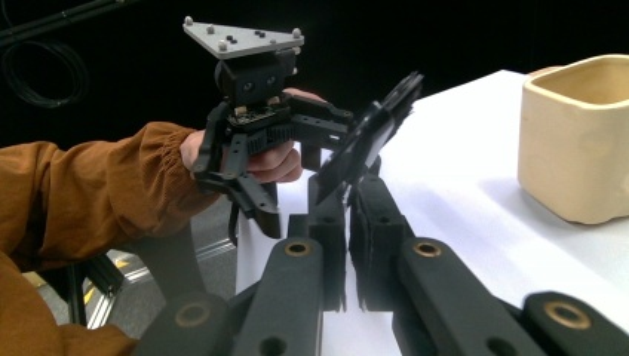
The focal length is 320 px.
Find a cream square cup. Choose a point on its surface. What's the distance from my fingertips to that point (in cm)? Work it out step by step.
Where the fingertips would meet: pixel (339, 196), depth: about 11.2 cm
Cream square cup: pixel (573, 153), depth: about 23.6 cm
Ahead = object depth - fingertip depth = 23.6 - 11.2 = 12.4 cm
Right of the fingertips: about 18.3 cm
Down from the fingertips: about -2.4 cm
Total distance = sqrt(ahead^2 + right^2 + down^2) = sqrt(12.4^2 + 18.3^2 + (-2.4)^2) = 22.2 cm
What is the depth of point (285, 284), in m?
0.06
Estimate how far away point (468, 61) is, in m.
0.89
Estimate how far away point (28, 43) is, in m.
0.89
